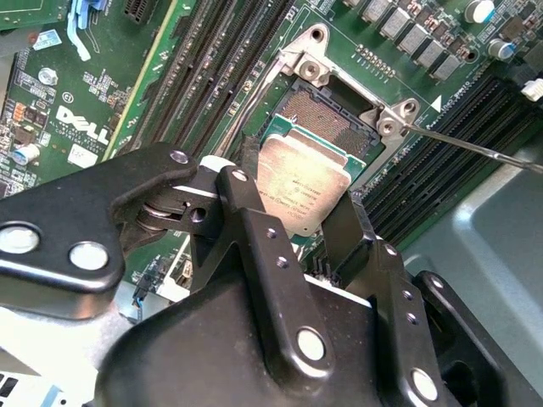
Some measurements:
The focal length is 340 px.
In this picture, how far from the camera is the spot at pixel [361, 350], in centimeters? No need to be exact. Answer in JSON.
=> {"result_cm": 7}
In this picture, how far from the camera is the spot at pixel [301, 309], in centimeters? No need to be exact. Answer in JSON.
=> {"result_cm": 7}
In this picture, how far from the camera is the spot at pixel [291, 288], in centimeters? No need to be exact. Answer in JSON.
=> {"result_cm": 7}
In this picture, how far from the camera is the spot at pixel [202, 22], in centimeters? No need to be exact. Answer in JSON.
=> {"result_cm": 14}
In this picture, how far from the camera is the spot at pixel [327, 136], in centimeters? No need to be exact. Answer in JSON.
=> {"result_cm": 17}
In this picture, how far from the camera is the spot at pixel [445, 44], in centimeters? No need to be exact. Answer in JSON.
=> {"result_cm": 14}
